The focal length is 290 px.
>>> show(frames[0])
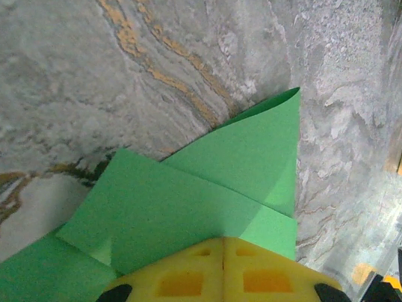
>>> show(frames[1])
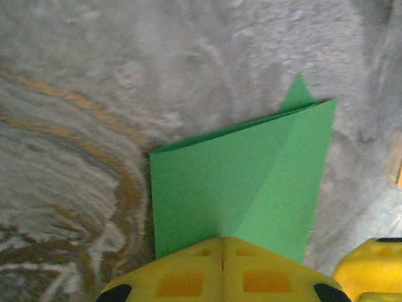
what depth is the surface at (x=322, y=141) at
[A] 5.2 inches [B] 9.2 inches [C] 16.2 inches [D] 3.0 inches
[A]

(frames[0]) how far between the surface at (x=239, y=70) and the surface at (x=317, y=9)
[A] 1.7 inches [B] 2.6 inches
[A]

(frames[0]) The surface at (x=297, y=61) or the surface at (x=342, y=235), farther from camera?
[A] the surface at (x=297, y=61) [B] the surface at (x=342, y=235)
[B]

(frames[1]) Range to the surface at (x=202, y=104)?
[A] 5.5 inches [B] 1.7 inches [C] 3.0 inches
[C]

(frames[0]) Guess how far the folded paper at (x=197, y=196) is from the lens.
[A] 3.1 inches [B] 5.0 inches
[A]

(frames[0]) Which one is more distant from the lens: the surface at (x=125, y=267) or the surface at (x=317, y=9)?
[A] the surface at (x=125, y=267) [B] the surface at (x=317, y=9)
[B]

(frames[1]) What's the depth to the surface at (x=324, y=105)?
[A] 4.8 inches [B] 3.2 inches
[A]

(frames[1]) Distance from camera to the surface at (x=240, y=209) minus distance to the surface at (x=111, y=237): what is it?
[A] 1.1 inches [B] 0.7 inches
[A]

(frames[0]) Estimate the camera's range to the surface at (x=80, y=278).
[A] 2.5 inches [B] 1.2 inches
[A]

